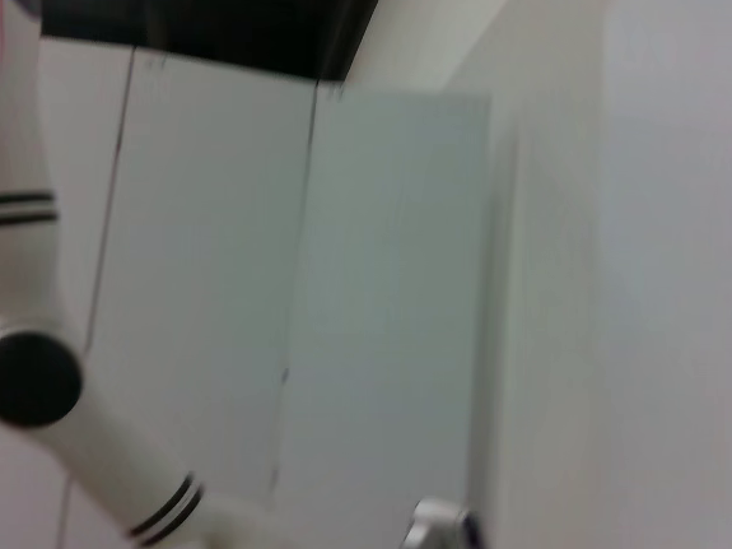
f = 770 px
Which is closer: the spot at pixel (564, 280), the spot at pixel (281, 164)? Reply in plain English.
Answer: the spot at pixel (564, 280)
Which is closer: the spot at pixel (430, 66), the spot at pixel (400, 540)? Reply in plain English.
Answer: the spot at pixel (400, 540)
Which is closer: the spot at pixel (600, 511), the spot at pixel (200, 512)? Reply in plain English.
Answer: the spot at pixel (200, 512)
